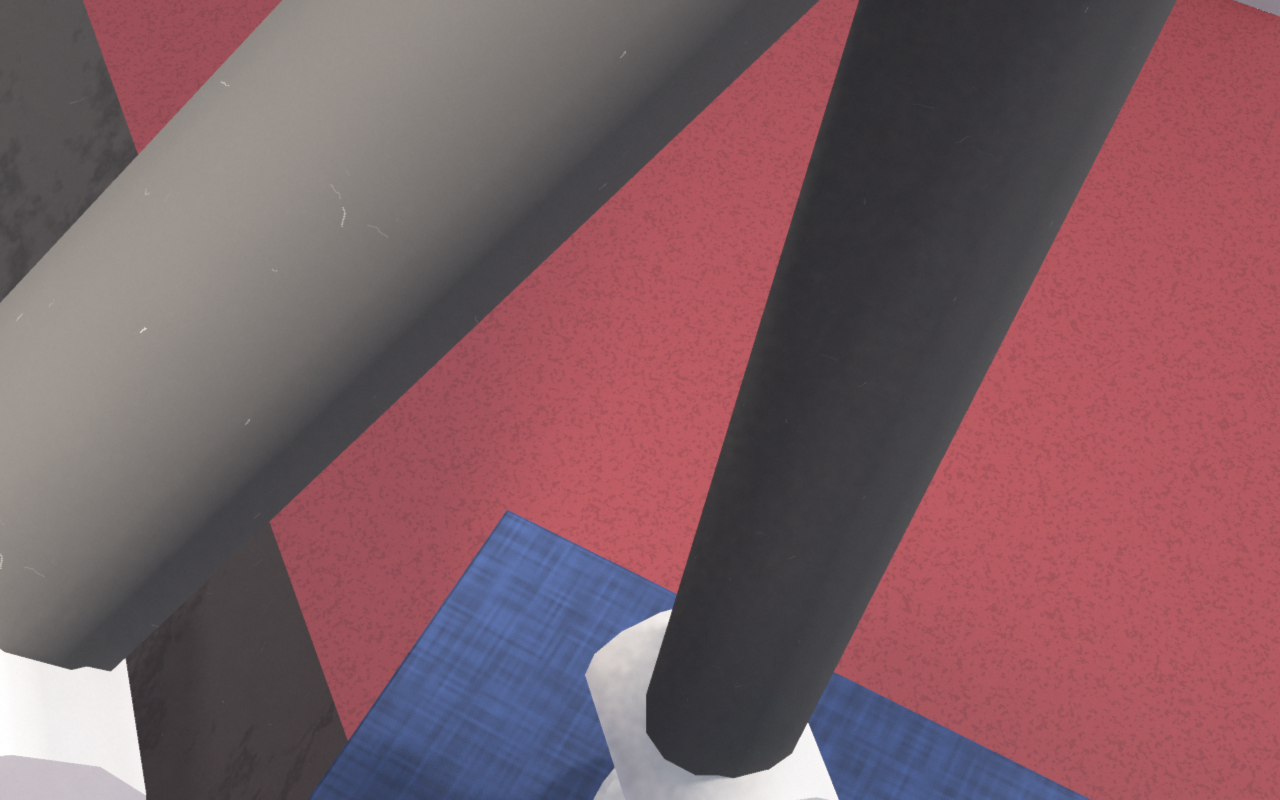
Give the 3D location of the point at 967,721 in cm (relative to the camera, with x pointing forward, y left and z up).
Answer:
(173.9, -35.6, -34.9)

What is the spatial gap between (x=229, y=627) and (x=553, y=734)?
386 mm

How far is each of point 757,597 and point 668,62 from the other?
0.845ft

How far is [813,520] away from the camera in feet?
1.391

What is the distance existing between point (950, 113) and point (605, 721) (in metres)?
0.353

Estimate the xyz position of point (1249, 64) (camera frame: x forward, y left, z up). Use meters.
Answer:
(2.305, -0.877, 0.483)

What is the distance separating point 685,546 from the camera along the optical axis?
1853 millimetres

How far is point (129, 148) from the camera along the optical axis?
0.752m

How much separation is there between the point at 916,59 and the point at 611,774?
47.7cm

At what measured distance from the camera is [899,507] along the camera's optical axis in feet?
1.389

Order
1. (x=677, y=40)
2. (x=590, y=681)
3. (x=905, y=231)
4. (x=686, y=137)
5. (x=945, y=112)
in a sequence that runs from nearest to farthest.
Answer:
(x=677, y=40) < (x=945, y=112) < (x=905, y=231) < (x=590, y=681) < (x=686, y=137)

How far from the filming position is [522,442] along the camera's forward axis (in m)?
1.928

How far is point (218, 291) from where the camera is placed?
238mm

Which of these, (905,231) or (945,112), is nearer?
(945,112)

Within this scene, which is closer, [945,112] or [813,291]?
[945,112]

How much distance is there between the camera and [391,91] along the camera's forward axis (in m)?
0.227

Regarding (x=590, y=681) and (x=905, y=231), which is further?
(x=590, y=681)

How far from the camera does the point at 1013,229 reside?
33.2 cm

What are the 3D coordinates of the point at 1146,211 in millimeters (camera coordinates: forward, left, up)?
(2147, -679, 253)

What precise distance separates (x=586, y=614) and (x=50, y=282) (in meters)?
0.561

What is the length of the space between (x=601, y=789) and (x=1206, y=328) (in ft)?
5.063

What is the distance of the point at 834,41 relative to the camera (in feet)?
7.604

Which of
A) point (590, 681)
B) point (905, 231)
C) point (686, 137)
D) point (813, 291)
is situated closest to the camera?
point (905, 231)
